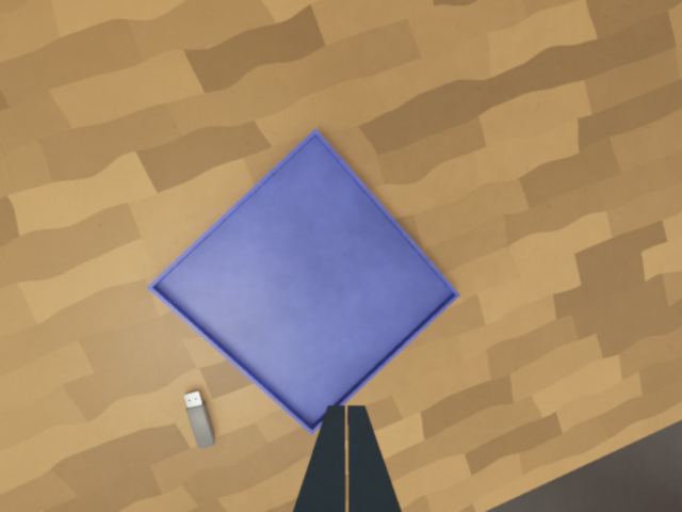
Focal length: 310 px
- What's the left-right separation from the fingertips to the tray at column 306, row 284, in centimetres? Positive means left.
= 3.3
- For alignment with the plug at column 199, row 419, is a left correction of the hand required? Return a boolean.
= true
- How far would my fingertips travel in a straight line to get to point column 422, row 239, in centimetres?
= 19.2
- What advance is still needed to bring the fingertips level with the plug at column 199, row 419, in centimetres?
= 12.7
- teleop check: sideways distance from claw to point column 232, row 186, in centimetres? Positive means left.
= 8.9
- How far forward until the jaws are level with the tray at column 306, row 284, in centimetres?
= 15.7
